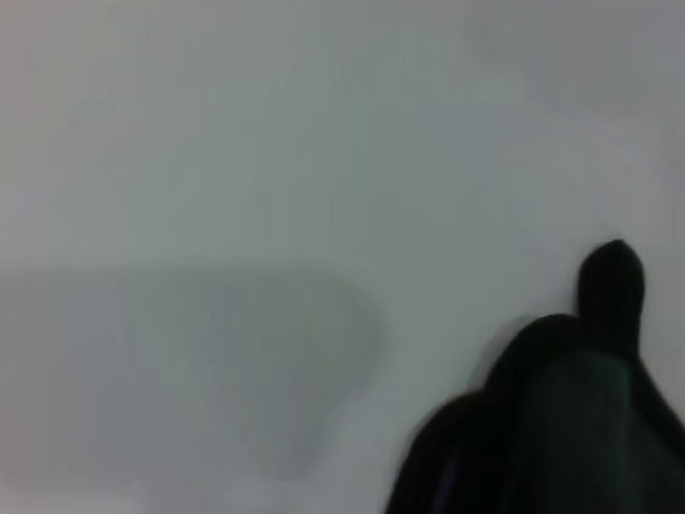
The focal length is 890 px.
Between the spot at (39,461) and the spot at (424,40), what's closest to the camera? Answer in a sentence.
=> Between the spot at (424,40) and the spot at (39,461), the nearer to the camera turns out to be the spot at (39,461).
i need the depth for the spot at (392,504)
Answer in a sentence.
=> The depth of the spot at (392,504) is 20.6 cm.
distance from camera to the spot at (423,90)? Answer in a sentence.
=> Measured from the camera, the spot at (423,90) is 24.1 cm away.
